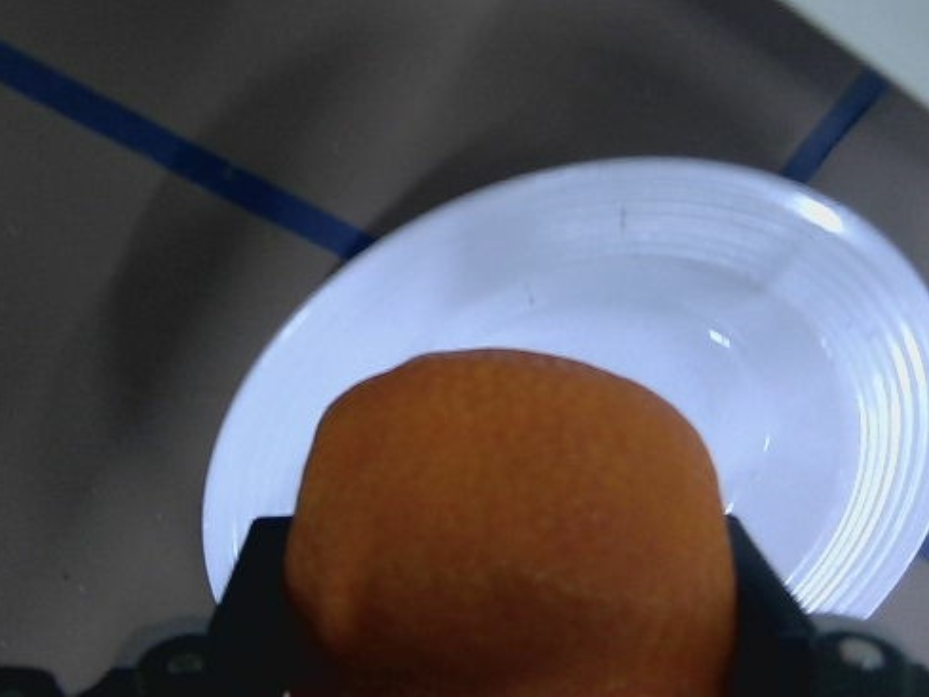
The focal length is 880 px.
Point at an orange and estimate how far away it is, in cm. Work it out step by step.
Pixel: (510, 530)
Opposite edges: (293, 523), (722, 523)
Span in pixels = 722 − 293 = 429 px
Actual span ≈ 7.0 cm
Distance from the camera = focal length × actual span / span in pixels = 880 × 7.0 / 429 = 14.4 cm
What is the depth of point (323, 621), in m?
0.133
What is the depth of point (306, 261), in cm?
23.9
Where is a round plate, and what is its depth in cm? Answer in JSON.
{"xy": [715, 283], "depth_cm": 24.9}
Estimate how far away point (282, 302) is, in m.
0.242
